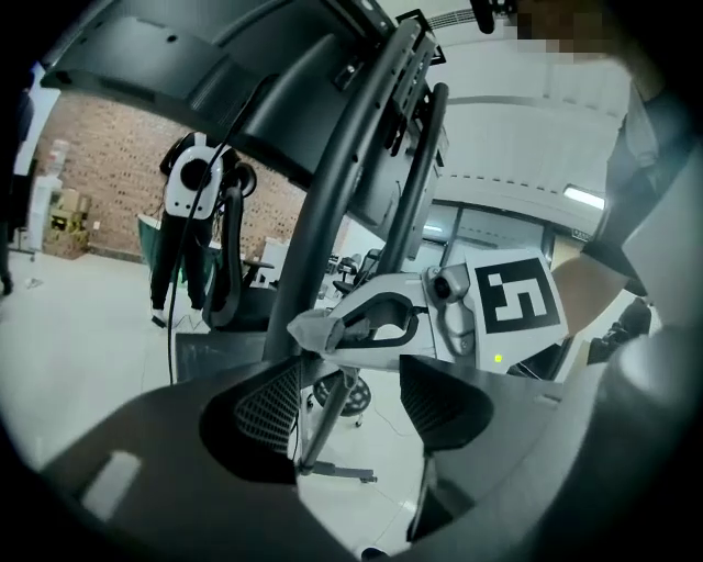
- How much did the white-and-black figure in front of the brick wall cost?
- Can't tell from the photo
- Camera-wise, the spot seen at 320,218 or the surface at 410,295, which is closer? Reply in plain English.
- Comparing the spot seen at 320,218 with the surface at 410,295, the nearer to the camera is the surface at 410,295.
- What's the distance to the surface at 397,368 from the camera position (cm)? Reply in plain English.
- The surface at 397,368 sits 12.6 centimetres from the camera.
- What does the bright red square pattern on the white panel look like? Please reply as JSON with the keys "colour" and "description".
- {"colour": "black, not red", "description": "a black square marker with blocky white shapes inside it"}
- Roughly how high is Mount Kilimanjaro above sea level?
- About 5,895 metres
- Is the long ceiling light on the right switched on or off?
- Switched on
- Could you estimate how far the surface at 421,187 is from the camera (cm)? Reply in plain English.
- In this image, the depth of the surface at 421,187 is roughly 32.5 centimetres.
